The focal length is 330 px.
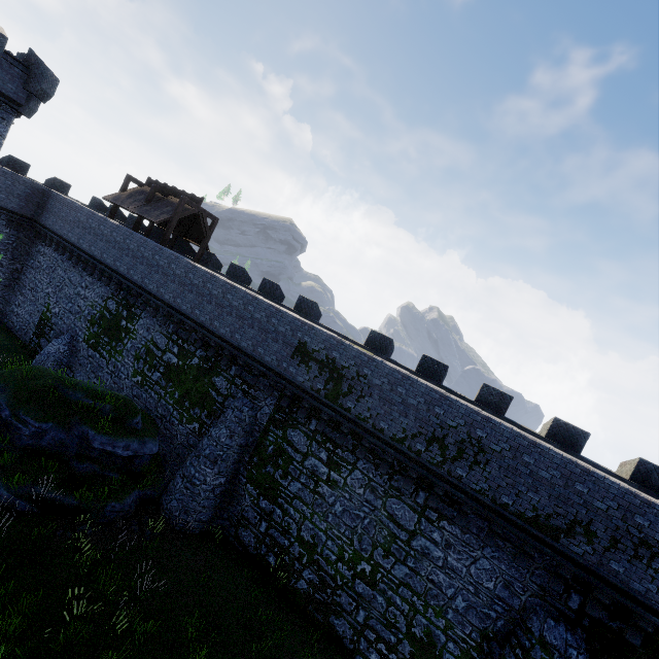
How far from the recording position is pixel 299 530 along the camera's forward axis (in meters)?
13.7

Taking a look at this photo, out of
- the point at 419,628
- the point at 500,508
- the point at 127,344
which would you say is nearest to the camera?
the point at 500,508

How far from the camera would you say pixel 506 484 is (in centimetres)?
1066

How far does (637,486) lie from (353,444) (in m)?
10.7

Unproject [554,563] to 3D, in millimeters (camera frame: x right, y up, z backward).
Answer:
(7015, -7304, -10273)

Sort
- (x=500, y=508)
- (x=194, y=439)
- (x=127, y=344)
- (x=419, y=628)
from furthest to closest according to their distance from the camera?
(x=127, y=344), (x=194, y=439), (x=419, y=628), (x=500, y=508)

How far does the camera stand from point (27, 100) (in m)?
20.0

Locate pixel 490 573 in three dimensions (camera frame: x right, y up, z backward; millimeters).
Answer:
(5322, -8043, -10883)

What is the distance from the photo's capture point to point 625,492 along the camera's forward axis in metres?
9.50

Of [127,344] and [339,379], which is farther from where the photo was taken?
[127,344]

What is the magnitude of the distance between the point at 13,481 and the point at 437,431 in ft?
49.4

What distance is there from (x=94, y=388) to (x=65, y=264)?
44.1 ft

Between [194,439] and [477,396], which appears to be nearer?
[477,396]

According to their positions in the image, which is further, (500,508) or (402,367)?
(402,367)

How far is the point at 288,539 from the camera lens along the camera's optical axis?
45.2 feet

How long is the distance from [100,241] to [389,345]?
19420mm

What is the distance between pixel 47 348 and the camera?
21.0 meters

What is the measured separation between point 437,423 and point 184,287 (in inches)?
556

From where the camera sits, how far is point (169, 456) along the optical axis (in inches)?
667

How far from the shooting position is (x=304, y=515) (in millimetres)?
13672

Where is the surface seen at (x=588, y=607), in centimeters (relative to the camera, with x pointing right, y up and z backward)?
(761, -816, -969)

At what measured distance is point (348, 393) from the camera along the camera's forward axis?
1318 centimetres

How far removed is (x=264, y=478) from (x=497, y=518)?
9270mm
